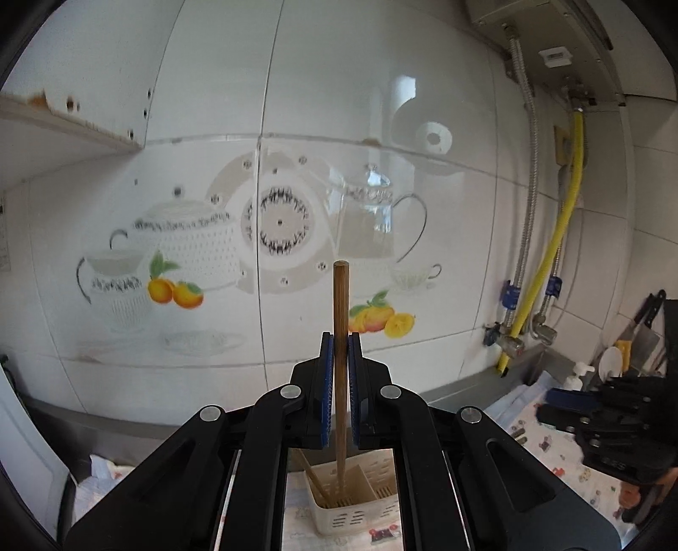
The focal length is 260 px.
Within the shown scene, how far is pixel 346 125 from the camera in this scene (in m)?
0.243

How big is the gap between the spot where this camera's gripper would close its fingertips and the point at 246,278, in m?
0.161

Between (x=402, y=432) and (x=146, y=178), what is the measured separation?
0.927 feet

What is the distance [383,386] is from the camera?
0.080 m

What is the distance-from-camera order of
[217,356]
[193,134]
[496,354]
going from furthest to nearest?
[496,354], [217,356], [193,134]

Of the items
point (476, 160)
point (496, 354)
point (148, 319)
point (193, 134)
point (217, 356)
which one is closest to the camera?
point (193, 134)

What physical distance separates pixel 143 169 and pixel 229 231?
11.7 centimetres

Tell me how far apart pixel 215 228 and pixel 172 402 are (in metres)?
0.240

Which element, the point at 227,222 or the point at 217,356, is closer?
the point at 227,222

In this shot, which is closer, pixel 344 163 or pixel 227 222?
pixel 227 222

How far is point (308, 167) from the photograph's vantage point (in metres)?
0.245

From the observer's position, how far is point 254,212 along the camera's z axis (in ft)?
0.787

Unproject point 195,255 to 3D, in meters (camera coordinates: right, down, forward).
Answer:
(-0.146, -0.018, 0.231)

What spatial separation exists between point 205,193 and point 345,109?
0.546 ft

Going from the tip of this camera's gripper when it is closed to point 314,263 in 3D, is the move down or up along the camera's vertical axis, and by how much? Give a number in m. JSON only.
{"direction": "up", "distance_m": 0.046}

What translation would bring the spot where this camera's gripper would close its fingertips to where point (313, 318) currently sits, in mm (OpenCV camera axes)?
(-32, 16, 163)

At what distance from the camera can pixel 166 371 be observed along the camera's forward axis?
0.819 ft

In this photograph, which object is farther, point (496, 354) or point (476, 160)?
point (496, 354)

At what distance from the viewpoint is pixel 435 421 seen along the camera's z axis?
70 millimetres

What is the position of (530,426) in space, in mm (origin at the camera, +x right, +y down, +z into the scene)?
(414, 335, 387)

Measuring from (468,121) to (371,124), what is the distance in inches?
6.12

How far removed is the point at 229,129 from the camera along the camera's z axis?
0.681 feet

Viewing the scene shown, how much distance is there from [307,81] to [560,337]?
73.1 cm

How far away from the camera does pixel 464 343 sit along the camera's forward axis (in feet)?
1.307

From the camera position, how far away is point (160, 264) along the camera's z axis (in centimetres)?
22.0

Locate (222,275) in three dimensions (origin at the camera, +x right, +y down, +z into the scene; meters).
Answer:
(-0.122, 0.001, 0.246)

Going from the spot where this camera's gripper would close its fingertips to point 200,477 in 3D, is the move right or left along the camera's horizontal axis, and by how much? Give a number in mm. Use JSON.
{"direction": "left", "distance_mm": 33}
